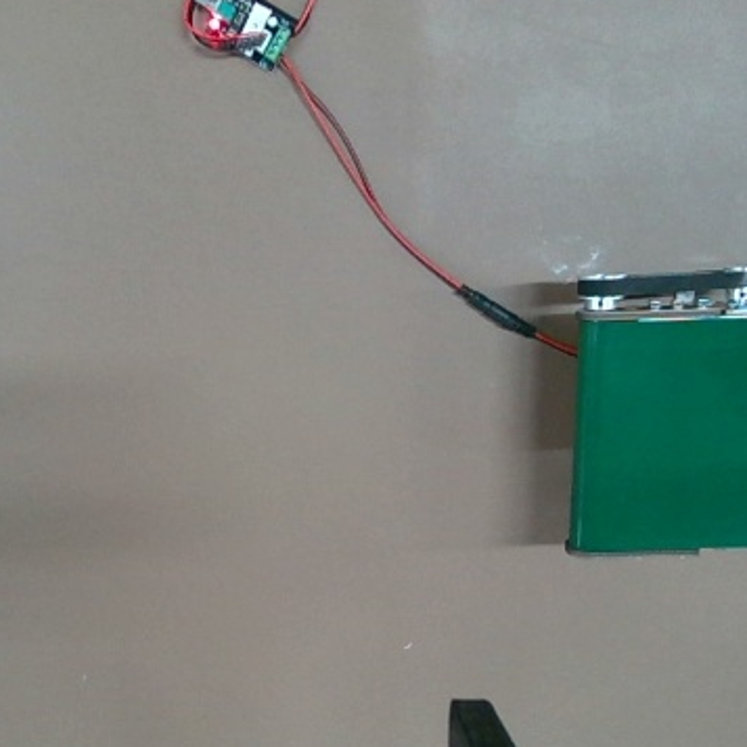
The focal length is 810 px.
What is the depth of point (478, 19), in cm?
51.1
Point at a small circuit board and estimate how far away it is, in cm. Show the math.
Location: (243, 9)
Edge pixels: (216, 5), (286, 47)
Size in the image = √((286 − 216)² + (47 − 5)²) = 82 px
True size ≈ 5.1 cm
Distance = focal length × true size ÷ size in the image = 810 × 5.1 ÷ 82 = 50.4 cm
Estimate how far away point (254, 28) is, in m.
0.505
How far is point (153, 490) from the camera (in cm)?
58.9
